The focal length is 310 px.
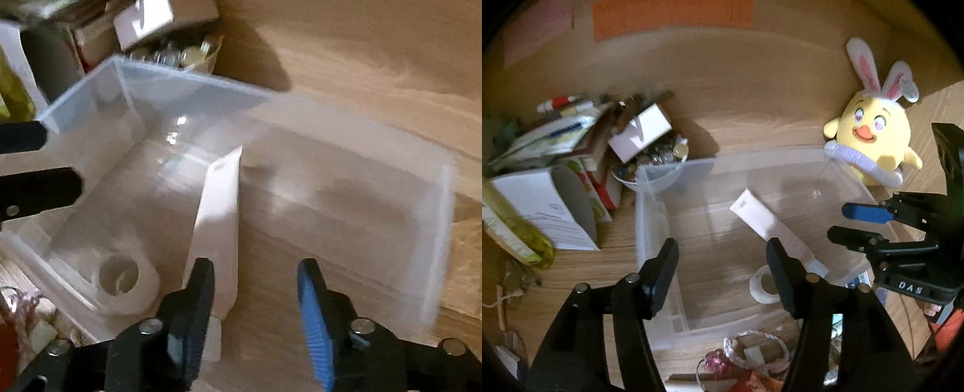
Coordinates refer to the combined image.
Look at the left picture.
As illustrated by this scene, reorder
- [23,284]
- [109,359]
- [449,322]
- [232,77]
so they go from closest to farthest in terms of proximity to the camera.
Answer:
[109,359] → [449,322] → [23,284] → [232,77]

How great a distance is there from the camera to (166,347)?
0.073 metres

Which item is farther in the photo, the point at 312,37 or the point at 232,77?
the point at 232,77

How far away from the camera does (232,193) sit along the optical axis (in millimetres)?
212

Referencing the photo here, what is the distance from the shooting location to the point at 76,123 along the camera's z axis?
210 millimetres

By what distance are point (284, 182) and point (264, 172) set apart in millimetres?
17

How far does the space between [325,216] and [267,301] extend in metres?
0.074

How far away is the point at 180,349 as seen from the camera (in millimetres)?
71

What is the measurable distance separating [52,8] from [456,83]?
0.350m

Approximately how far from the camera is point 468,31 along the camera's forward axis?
0.160m

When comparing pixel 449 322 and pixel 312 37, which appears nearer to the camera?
pixel 449 322

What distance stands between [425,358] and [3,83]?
42.6 centimetres

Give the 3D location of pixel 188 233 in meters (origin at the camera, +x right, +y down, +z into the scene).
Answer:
(-0.036, 0.026, 0.209)

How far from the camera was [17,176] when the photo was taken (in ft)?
0.343

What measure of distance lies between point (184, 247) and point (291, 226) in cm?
7.4

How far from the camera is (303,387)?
0.479 ft

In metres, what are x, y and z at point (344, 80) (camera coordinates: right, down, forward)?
(0.096, -0.107, 0.260)

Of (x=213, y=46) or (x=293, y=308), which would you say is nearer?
(x=293, y=308)

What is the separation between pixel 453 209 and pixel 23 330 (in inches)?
13.09

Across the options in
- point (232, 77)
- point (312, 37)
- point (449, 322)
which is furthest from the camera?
point (232, 77)

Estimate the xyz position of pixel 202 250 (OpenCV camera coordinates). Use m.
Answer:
(-0.023, 0.033, 0.185)

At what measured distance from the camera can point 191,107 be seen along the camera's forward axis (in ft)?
0.721

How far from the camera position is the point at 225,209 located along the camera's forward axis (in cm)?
20.4
